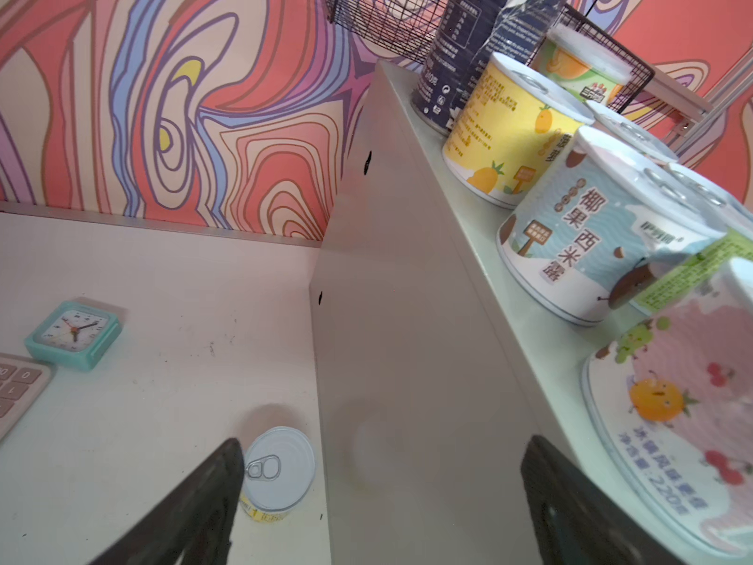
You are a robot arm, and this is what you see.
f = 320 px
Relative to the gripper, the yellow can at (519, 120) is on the right.
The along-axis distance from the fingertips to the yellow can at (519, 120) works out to one hundred forty millimetres.
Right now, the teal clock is four hundred forty-four millimetres from the gripper tips.
